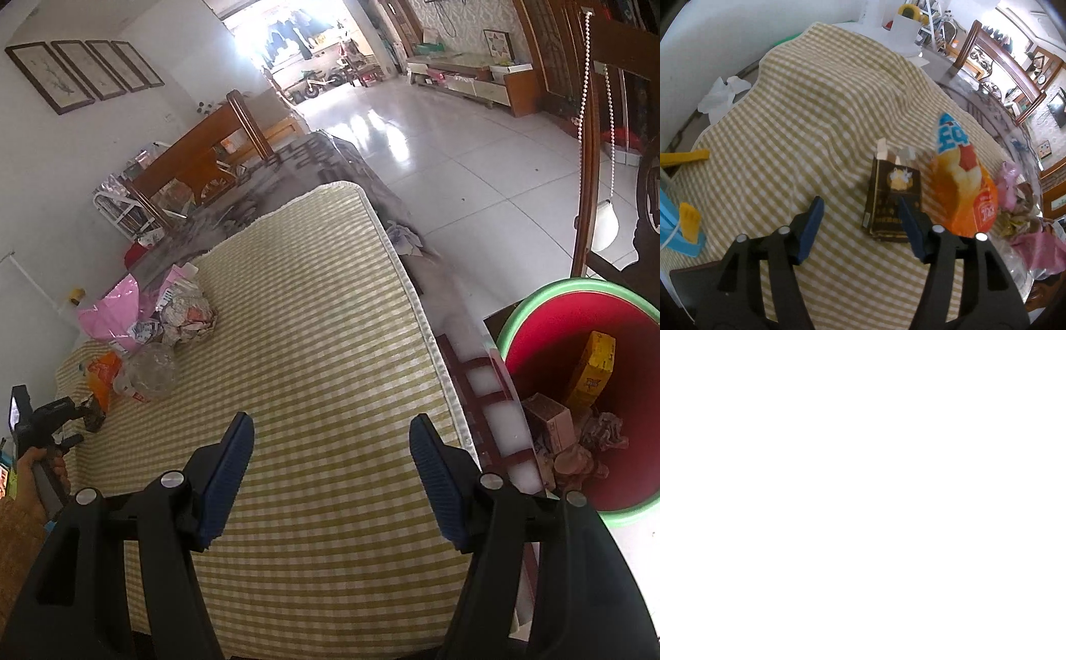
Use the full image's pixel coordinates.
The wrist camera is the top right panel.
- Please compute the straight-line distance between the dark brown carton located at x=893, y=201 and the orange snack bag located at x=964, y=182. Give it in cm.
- about 6.6 centimeters
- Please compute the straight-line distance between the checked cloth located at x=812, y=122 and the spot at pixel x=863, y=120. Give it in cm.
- about 5.3 centimeters
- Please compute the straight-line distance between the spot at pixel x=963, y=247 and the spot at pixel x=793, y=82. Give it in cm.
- about 22.5 centimeters
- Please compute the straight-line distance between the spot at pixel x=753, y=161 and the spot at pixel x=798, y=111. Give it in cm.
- about 7.2 centimeters
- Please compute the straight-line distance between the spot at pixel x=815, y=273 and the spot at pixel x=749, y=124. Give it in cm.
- about 17.9 centimeters
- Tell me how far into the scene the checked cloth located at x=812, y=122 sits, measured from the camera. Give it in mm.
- about 149 millimeters
